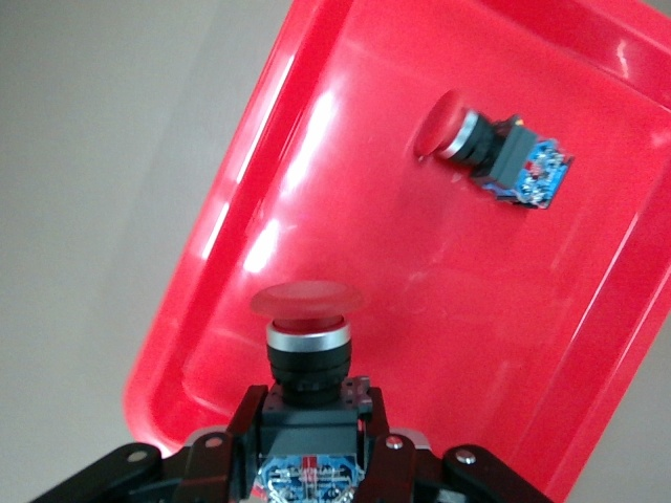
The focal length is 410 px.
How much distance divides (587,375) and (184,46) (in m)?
0.30

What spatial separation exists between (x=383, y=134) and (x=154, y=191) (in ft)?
0.44

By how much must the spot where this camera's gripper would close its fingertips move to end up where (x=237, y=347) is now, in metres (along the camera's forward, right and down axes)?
(0.079, -0.050, -0.007)

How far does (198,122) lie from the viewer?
0.748ft

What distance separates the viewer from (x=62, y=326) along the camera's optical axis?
23.5 centimetres

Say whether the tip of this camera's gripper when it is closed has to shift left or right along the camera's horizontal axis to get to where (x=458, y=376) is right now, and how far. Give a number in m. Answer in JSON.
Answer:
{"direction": "right", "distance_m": 0.086}

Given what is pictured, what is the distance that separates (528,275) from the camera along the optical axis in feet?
0.83

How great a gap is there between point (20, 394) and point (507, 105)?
336 mm

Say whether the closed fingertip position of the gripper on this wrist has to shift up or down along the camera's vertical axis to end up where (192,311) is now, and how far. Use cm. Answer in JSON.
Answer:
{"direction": "up", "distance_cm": 3.3}

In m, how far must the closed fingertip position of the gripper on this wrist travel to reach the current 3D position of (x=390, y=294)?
0.10

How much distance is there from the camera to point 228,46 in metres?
0.23

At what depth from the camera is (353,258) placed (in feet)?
0.80

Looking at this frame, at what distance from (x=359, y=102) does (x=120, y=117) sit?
0.13 meters

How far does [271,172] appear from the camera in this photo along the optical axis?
23.2cm

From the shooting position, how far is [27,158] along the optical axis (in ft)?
0.73

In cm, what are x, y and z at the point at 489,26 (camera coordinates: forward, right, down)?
(23.5, 8.8, -13.4)

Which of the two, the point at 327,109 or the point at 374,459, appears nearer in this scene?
the point at 374,459

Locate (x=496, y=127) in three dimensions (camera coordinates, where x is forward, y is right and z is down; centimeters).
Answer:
(22.5, 8.8, -7.2)

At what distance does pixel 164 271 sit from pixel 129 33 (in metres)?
0.13

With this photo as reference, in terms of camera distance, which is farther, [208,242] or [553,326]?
[553,326]

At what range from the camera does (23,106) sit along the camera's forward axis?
8.68 inches

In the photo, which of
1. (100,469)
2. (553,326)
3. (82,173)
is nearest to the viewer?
(100,469)

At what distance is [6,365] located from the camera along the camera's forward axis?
235 millimetres

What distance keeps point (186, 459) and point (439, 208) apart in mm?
187

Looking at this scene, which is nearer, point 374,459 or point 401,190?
point 374,459

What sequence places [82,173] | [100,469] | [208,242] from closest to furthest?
1. [100,469]
2. [208,242]
3. [82,173]

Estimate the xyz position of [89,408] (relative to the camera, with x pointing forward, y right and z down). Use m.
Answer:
(0.241, -0.149, 0.091)
